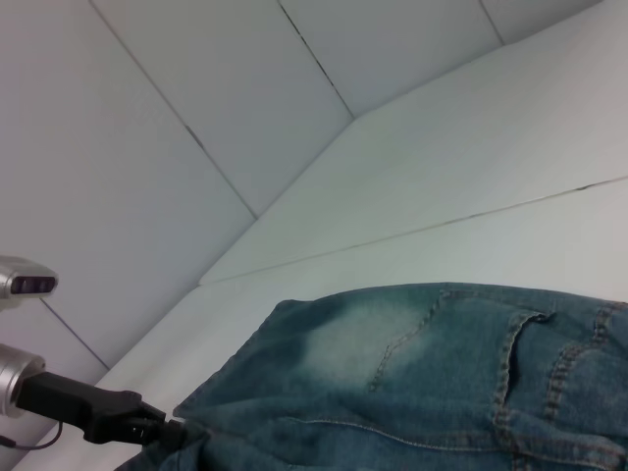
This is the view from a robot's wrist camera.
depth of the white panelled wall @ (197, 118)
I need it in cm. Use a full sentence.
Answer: The image puts the white panelled wall @ (197, 118) at a depth of 110.3 cm.
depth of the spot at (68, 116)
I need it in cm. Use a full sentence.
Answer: The image puts the spot at (68, 116) at a depth of 95.1 cm.
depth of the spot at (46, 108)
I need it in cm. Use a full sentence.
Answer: The image puts the spot at (46, 108) at a depth of 93.1 cm.
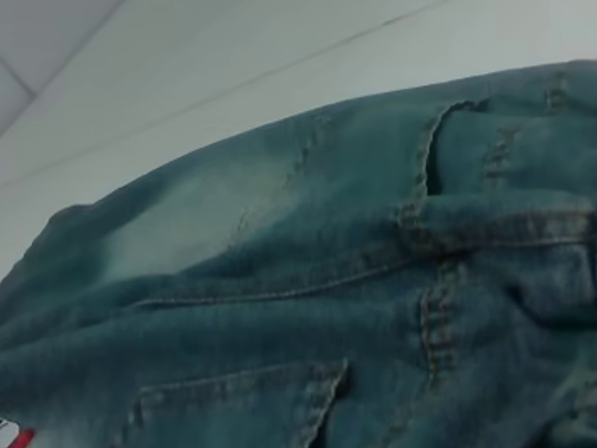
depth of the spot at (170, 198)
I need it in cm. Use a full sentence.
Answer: The image puts the spot at (170, 198) at a depth of 56.3 cm.
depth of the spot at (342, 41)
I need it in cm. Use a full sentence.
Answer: The image puts the spot at (342, 41) at a depth of 65.1 cm.
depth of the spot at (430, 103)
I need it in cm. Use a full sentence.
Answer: The image puts the spot at (430, 103) at a depth of 40.8 cm.
